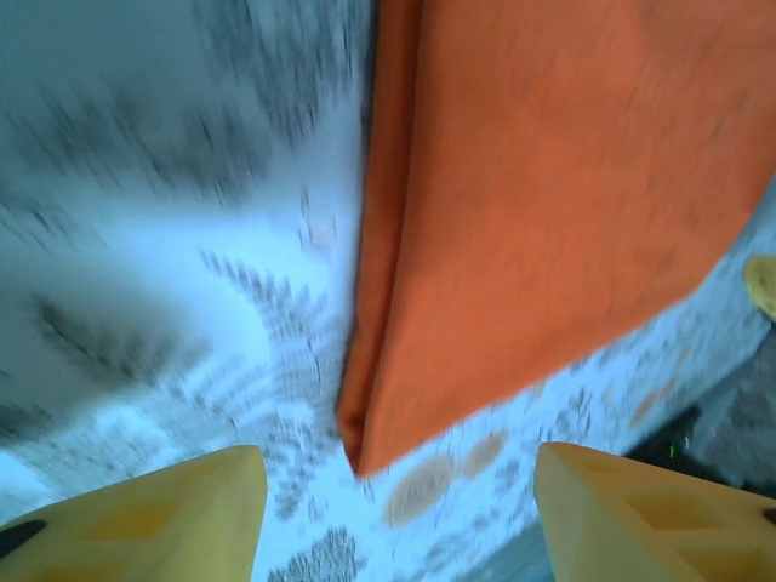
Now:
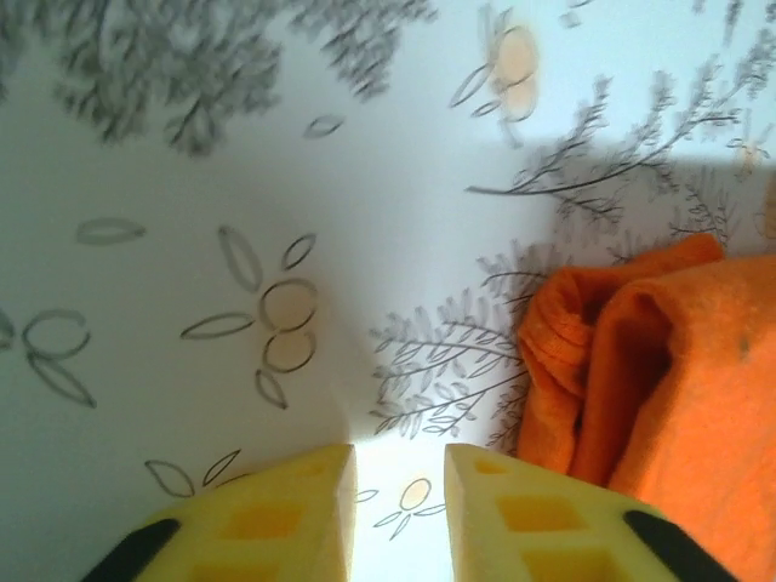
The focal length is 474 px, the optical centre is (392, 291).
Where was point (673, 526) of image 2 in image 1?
on the gripper
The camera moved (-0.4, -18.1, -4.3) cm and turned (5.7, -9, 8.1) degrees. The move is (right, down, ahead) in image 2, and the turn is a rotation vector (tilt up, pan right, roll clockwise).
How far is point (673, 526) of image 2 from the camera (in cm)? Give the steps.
Same point in image 1: it moves with the camera, so can't triangulate
Estimated depth ≈ 6.0 cm
